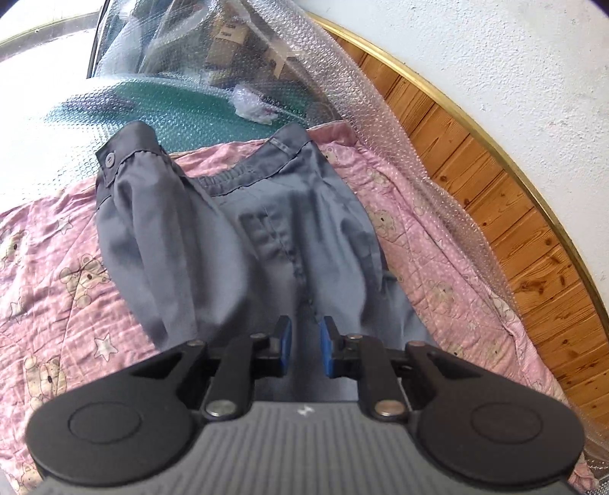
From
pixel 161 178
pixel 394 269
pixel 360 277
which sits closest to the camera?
pixel 161 178

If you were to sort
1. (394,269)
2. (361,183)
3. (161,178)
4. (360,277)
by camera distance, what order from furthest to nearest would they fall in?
(361,183)
(394,269)
(360,277)
(161,178)

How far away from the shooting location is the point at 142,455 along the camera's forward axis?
4.0 cm

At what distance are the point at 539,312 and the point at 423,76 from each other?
0.52 metres

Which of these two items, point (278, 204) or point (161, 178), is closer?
point (161, 178)

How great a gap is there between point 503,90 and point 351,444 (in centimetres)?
54.6

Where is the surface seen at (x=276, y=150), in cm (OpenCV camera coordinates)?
(-4.8, -17.7, 43.3)

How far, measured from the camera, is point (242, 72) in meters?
0.50

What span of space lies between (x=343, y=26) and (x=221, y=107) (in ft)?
1.07

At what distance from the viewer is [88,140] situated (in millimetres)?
326

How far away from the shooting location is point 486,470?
0.04 meters

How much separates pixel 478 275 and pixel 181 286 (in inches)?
19.67

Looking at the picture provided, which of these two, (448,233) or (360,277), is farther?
(448,233)

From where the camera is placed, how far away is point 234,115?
19.62 inches

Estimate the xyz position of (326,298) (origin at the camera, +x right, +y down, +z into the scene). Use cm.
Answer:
(2.4, 4.4, 34.5)

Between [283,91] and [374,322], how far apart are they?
0.48 m

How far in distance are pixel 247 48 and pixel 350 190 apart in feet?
1.27

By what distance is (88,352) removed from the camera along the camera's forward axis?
20.4cm

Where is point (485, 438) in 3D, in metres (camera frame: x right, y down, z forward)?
(0.038, 0.038, 0.043)

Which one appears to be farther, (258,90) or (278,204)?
(258,90)

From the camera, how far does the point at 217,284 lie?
0.807 ft

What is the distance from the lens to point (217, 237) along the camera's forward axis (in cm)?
26.8

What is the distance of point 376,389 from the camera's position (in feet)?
0.22
